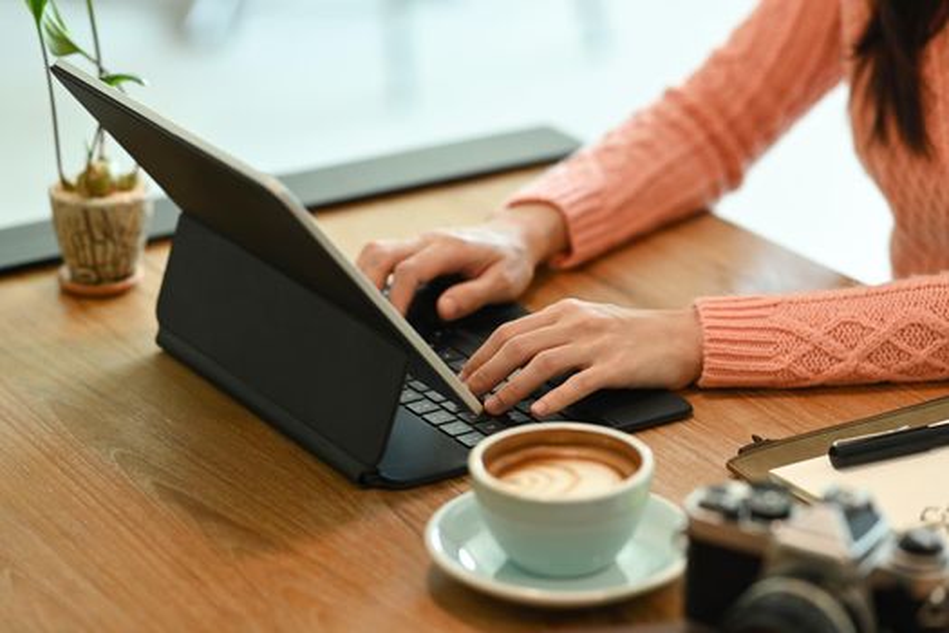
depth at the tablet stand flap located at (281, 348): 1.6 metres
range pixel (601, 326) to the saucer located at (523, 586): 0.3 metres
depth of the saucer located at (523, 586): 1.4 metres
depth at the knitted sleeve cuff located at (572, 212): 2.0 metres
the coffee cup located at (561, 494) camera depth: 1.4 metres
pixel (308, 416) z-depth: 1.6 metres
estimated depth of pixel (338, 333): 1.6 metres
sensor-to-pixel (601, 326) distance: 1.7 metres
